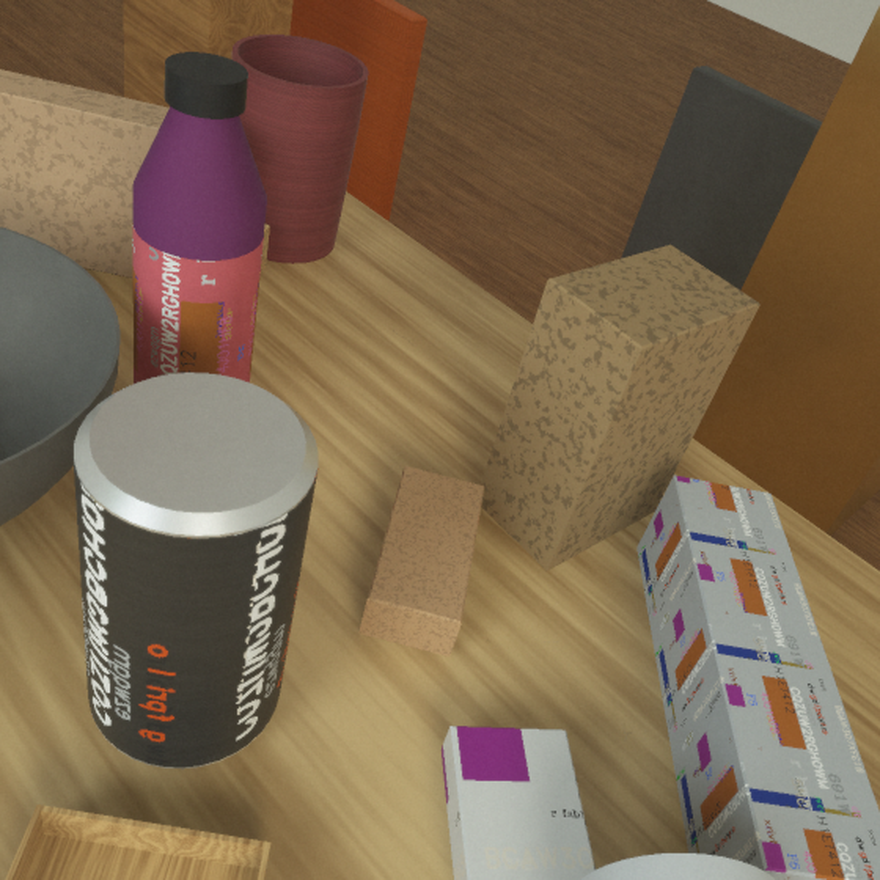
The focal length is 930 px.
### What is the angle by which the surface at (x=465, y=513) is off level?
0°

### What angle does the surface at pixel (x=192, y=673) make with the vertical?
0°

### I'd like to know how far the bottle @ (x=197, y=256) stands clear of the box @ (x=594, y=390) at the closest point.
0.118 metres

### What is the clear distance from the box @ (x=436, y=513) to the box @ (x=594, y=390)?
0.008 metres

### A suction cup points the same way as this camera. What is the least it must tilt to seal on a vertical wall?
39°

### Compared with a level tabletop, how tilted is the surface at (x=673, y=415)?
90°

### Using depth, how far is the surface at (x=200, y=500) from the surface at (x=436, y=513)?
0.169 metres

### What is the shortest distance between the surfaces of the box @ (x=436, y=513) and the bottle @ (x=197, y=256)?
0.084 metres

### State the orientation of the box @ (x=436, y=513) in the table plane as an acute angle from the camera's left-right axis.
81°

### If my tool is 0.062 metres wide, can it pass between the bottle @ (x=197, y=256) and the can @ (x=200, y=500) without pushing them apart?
yes

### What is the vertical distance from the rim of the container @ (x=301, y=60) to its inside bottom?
0.108 metres

